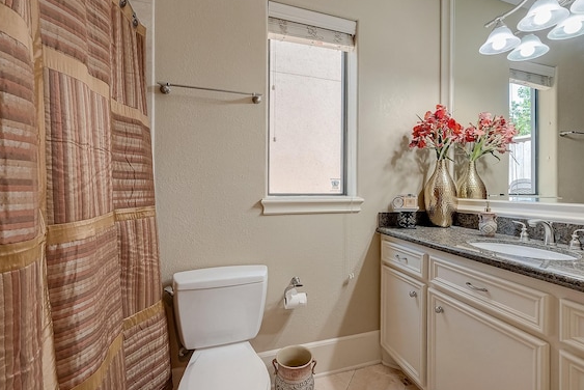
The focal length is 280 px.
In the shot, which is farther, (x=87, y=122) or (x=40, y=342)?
(x=87, y=122)

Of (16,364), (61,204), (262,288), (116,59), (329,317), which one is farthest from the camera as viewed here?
(329,317)

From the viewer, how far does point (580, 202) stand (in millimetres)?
1210

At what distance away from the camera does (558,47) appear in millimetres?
1328

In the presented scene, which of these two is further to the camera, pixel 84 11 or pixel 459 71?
pixel 459 71

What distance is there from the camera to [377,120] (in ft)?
5.91

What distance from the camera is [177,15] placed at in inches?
57.0

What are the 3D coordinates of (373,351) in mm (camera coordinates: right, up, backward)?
(546, -1028, -1809)

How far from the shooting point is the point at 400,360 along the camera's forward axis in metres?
1.55

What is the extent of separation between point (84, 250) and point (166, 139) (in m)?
0.78

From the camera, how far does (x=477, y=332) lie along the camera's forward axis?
1.08m

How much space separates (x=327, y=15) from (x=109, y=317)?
6.17 ft

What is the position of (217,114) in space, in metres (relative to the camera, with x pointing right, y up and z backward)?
(-0.40, 0.44, -1.52)

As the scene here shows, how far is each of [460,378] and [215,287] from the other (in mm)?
1160

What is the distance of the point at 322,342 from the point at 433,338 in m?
0.68

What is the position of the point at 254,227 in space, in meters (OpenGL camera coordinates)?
(-0.21, -0.19, -1.60)

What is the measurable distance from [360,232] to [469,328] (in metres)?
0.79

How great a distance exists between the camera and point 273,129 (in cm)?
172

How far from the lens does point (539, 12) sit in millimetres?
1313

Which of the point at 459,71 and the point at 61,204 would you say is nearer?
the point at 61,204

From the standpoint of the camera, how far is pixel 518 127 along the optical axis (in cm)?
155

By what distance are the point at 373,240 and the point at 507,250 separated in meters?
0.73

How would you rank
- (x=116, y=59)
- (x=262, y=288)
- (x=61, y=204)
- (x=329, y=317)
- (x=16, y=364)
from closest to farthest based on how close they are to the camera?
(x=16, y=364) → (x=61, y=204) → (x=116, y=59) → (x=262, y=288) → (x=329, y=317)
